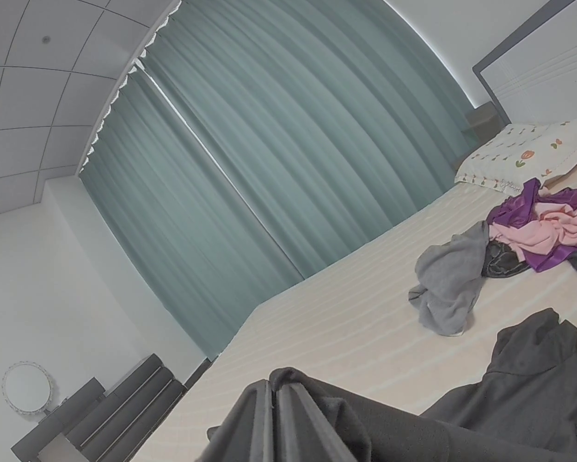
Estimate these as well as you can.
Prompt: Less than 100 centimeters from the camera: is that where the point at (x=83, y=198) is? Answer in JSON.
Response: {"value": false}

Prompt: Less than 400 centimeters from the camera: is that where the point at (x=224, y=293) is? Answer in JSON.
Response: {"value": true}

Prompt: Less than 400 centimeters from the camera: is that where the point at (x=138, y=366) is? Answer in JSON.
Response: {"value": true}

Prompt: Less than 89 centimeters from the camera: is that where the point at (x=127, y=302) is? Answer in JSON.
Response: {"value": false}

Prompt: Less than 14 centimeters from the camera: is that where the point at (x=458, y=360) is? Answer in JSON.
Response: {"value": false}

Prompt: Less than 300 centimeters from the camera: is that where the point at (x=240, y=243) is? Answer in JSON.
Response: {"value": true}

